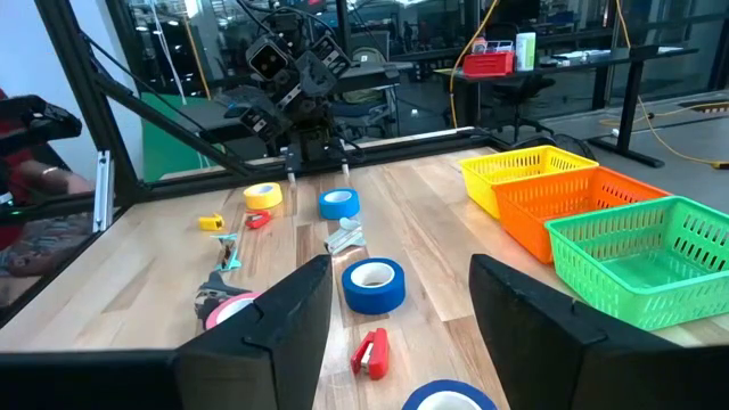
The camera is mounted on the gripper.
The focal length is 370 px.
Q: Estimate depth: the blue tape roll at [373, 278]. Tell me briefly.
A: Around 37.2 centimeters.
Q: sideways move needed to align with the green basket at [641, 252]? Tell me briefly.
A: 26.7 centimeters to the right, roughly.
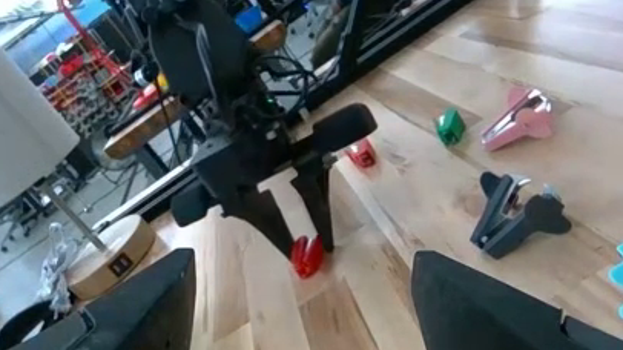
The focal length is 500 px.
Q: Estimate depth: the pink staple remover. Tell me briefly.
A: Around 37.9 centimeters.
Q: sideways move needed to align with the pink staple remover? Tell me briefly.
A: 18.9 centimeters to the right, roughly.
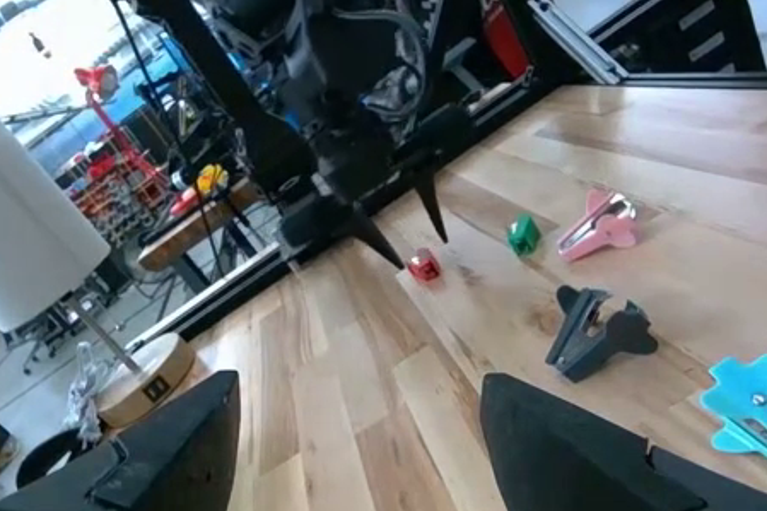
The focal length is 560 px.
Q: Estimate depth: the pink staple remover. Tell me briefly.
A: Around 38.0 centimeters.
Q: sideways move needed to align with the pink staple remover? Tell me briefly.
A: 18.7 centimeters to the right, roughly.
